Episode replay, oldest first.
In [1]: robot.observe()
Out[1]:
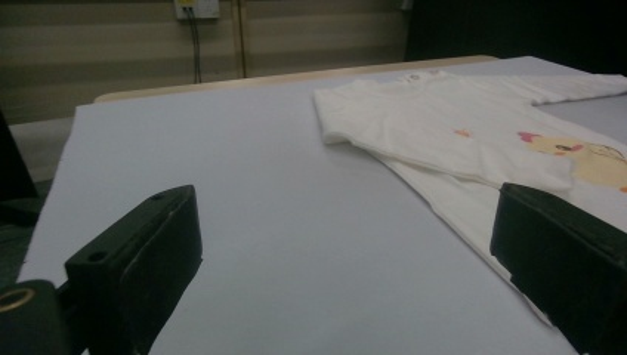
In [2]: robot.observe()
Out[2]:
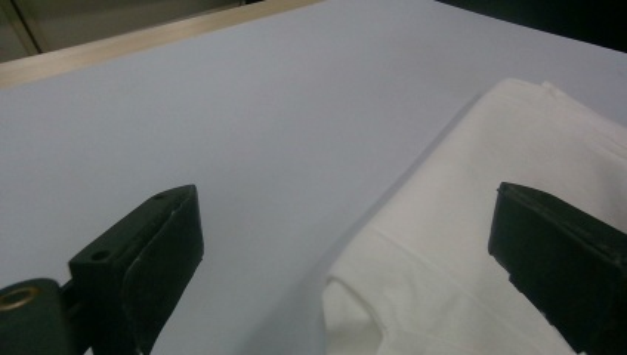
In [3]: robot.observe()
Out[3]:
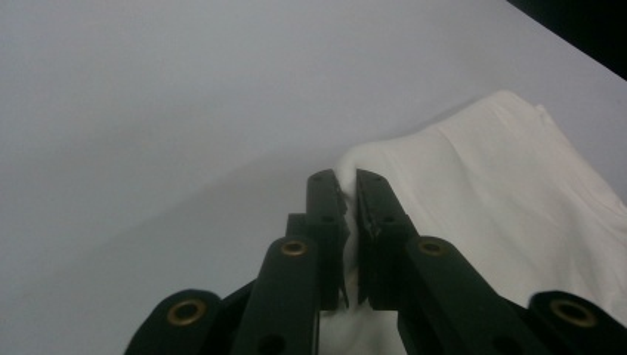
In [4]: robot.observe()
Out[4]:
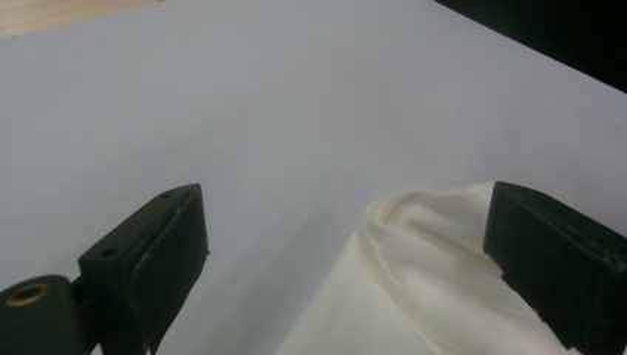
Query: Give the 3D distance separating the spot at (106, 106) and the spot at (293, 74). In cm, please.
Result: Estimated: 13.2cm.
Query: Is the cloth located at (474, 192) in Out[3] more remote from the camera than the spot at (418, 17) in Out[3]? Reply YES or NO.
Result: NO
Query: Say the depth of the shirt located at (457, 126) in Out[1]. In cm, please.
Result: 36.6cm from the camera.
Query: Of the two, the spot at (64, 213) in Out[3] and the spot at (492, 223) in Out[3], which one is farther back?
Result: It's the spot at (492, 223) in Out[3].
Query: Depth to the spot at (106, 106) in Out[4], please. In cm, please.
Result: Estimated at 19.9cm.
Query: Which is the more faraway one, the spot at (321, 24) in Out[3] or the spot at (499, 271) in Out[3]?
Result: The spot at (321, 24) in Out[3] is more distant.
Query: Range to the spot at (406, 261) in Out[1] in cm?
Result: About 20.4cm from the camera.
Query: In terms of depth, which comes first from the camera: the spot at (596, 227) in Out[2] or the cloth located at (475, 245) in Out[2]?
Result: The spot at (596, 227) in Out[2] is closer.
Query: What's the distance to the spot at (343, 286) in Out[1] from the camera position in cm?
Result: About 18.7cm from the camera.
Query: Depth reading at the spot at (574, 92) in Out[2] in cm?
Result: It's roughly 34.2cm from the lens.
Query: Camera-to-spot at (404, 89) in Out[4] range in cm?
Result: Somewhere near 27.6cm.
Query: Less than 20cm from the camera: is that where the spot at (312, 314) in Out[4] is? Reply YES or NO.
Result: YES
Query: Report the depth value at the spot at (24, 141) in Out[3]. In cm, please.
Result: I'd say 15.2cm.
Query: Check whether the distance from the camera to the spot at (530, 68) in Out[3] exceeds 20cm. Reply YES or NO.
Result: YES
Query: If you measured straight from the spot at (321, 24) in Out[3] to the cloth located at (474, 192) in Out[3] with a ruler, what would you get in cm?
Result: Straight line: 19.3cm.
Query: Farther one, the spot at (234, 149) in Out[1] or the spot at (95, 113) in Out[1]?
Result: Farther: the spot at (95, 113) in Out[1]
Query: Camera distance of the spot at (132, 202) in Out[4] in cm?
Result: About 16.6cm.
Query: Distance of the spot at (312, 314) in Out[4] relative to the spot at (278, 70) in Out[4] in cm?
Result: Straight line: 18.5cm.
